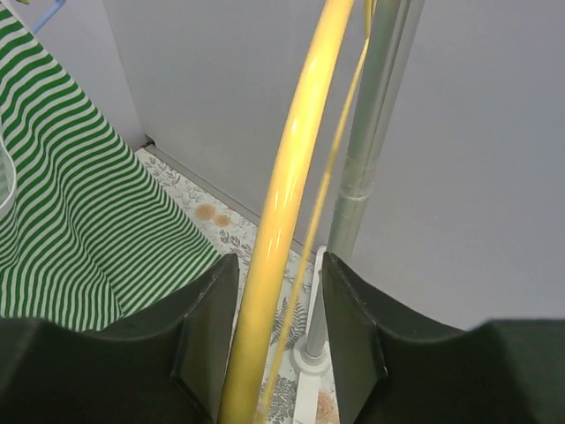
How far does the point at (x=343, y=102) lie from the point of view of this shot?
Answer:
around 16.7 inches
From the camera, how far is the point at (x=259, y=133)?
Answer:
around 21.7 inches
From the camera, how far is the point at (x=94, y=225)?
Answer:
around 15.8 inches
